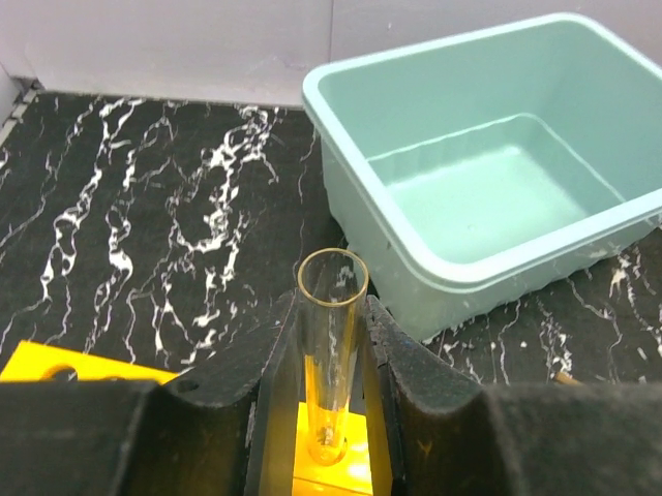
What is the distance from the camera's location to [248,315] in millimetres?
383

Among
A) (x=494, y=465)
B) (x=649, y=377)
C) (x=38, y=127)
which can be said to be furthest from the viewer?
(x=38, y=127)

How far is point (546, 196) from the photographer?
466 mm

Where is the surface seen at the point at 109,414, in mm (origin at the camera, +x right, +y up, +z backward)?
(-16, -12, -33)

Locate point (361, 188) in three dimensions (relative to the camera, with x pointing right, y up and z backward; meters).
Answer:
(0.019, 0.037, -0.281)

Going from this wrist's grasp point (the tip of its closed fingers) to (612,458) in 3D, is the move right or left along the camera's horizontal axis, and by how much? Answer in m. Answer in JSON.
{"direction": "right", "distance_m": 0.020}

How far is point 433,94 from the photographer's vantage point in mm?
407

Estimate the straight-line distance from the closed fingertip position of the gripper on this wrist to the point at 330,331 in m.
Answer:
0.016

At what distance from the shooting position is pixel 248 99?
558 millimetres

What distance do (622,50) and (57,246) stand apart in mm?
535

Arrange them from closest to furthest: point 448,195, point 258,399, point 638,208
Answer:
point 258,399, point 638,208, point 448,195

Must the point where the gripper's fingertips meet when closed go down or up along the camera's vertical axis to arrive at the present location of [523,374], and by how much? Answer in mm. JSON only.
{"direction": "down", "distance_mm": 84}

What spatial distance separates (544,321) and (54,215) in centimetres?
47.1

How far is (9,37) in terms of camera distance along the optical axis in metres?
0.521

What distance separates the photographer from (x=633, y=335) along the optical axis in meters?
0.383

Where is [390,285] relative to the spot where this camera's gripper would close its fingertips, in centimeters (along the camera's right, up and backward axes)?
(4.5, -0.9, -19.0)

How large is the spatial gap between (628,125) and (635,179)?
0.048 metres

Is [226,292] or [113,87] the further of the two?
[113,87]

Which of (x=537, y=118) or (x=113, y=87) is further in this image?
(x=113, y=87)

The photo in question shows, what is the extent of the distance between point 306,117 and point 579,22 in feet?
0.957

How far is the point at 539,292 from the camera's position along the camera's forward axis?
0.405 m

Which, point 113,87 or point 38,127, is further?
point 113,87

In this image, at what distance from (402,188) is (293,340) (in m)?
0.367

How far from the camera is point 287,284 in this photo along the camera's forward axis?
40.2cm

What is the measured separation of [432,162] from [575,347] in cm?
22.4

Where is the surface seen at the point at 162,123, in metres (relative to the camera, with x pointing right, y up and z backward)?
(-0.194, 0.144, -0.520)

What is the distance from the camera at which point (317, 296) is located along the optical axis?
145 mm
